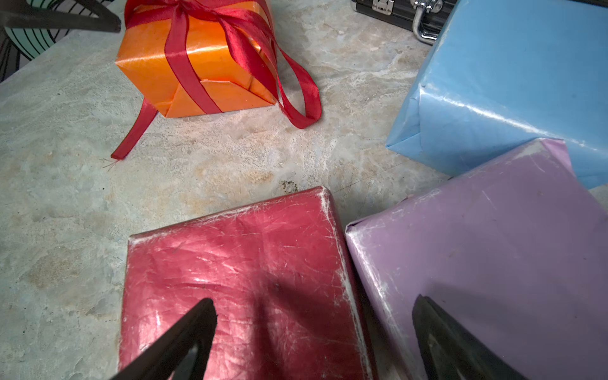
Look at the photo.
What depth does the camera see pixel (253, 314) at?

11.4 cm.

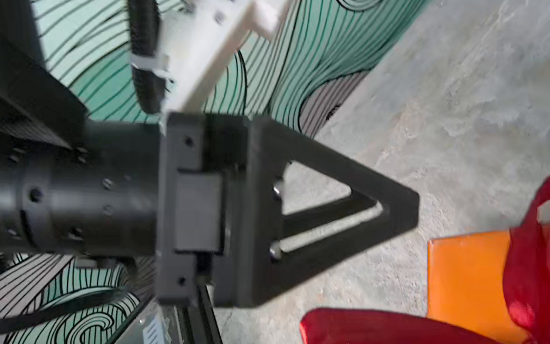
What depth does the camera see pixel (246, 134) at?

15.8 cm.

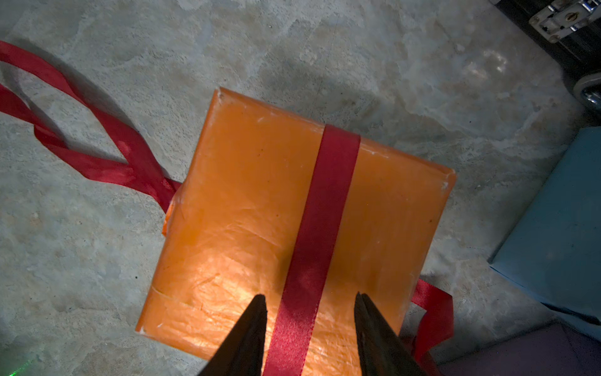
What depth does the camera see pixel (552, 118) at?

18.6 cm.

